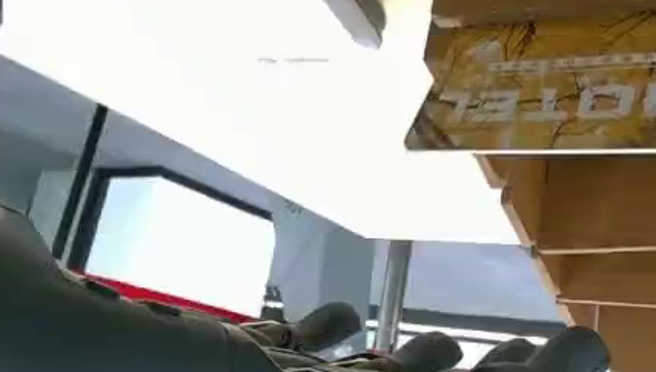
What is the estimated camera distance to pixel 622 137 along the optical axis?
10.2cm

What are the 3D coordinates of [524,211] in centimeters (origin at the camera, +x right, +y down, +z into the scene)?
(5.9, 0.8, 19.1)

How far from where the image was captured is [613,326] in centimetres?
22.6

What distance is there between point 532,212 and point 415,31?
0.127 metres

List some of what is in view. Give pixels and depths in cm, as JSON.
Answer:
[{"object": "gold hotel card", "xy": [578, 80], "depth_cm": 11.5}]

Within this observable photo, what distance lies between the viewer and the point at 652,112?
10.2 cm

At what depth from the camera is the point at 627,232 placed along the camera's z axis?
178 mm

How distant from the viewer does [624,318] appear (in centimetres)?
22.5

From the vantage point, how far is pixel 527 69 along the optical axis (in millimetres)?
123

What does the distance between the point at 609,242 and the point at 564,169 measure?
0.097 feet

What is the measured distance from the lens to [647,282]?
19.6cm

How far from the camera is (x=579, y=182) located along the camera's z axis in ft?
0.642

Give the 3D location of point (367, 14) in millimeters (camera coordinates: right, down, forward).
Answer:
(17, -68, 266)
